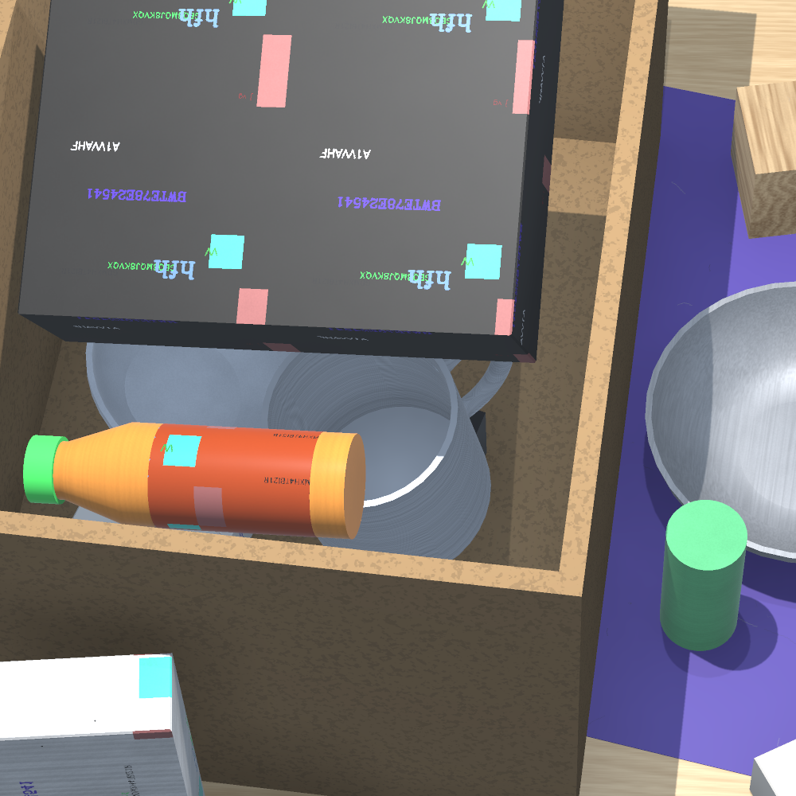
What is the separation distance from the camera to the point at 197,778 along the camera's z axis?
1298 mm

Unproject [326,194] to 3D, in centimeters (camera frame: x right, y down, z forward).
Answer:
(-3.0, -8.6, 123.4)

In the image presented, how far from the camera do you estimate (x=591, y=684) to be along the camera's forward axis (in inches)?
53.56

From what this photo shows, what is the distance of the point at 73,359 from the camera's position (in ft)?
4.856

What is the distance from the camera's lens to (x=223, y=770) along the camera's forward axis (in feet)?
4.399

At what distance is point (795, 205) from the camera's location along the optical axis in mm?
1486

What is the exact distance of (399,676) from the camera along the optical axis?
4.043 feet

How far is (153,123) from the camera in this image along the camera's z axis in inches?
49.46

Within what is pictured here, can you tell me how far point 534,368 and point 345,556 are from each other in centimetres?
32.5

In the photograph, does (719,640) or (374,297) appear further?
(719,640)

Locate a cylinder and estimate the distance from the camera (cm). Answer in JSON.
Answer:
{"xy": [702, 575], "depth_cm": 131.8}

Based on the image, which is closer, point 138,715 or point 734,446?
point 138,715

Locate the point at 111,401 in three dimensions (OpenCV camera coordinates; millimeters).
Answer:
(-137, 2, 1393)

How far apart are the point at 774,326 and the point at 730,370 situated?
31 millimetres

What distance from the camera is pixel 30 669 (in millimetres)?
1208

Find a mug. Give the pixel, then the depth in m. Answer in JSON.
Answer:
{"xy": [396, 442], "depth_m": 1.395}

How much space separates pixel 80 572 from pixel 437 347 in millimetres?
183

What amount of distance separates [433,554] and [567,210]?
0.247 metres

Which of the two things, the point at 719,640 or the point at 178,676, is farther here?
the point at 719,640
